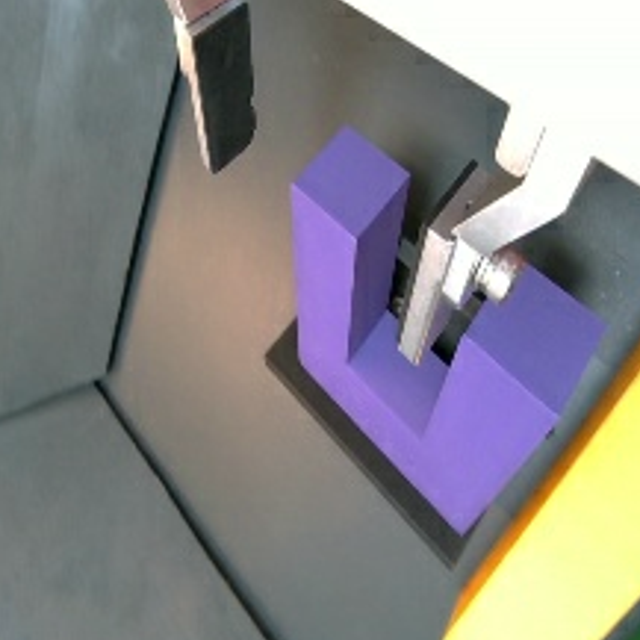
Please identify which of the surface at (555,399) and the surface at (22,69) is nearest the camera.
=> the surface at (555,399)
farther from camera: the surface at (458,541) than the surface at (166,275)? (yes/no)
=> no
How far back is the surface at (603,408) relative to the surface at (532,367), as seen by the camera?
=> approximately 2.0 inches
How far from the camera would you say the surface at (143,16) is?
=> approximately 11.2 inches
